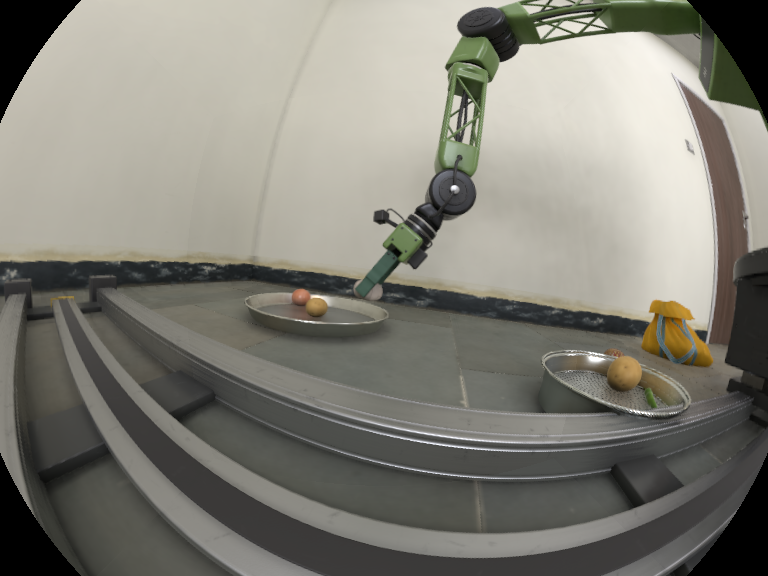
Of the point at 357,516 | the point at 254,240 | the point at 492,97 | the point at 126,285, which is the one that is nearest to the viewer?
the point at 357,516

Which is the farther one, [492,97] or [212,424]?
[492,97]

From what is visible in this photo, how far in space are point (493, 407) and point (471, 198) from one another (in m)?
0.331

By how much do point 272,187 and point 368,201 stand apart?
524mm

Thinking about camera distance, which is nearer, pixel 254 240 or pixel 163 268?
pixel 163 268

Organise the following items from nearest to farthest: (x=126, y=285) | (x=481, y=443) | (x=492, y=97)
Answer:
(x=481, y=443) → (x=126, y=285) → (x=492, y=97)

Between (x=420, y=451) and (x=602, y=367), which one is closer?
(x=420, y=451)

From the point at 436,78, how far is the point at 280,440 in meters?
1.388

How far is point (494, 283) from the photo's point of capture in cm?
91.2

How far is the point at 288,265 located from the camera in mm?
1100

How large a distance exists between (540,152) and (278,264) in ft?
4.242

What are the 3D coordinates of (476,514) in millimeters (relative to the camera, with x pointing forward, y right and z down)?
(102, 56, 138)

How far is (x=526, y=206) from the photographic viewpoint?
2.833 ft

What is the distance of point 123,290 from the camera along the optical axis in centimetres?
45.0

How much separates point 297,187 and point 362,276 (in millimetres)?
536

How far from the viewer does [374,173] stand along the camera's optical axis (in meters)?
0.992

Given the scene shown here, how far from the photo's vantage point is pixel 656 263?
27.73 inches

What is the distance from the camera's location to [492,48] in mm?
338

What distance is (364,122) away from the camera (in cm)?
98.9

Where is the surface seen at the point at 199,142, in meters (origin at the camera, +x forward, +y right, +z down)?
(0.664, -0.703, -0.554)

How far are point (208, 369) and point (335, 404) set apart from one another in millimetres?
125

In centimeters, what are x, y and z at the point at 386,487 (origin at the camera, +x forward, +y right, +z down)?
(12.8, 0.2, 12.9)

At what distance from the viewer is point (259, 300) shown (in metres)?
0.593
